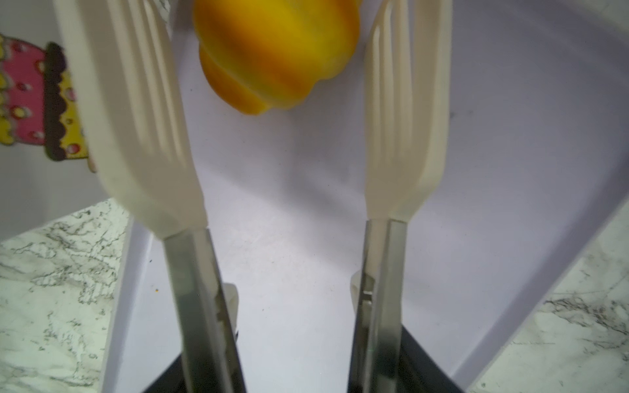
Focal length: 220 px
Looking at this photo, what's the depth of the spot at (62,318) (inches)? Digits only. 6.5
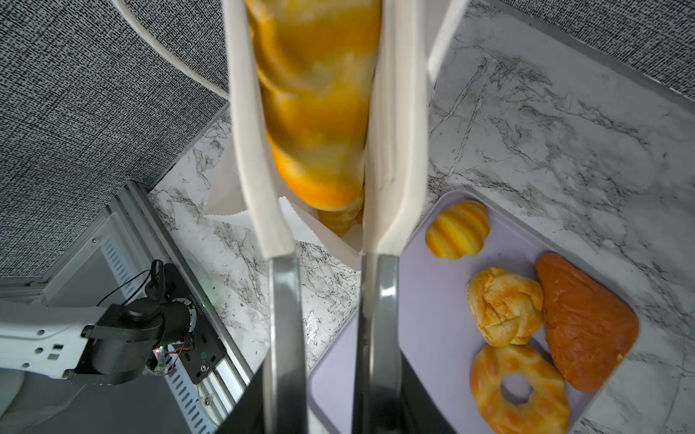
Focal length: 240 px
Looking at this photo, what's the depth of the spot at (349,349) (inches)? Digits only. 14.3
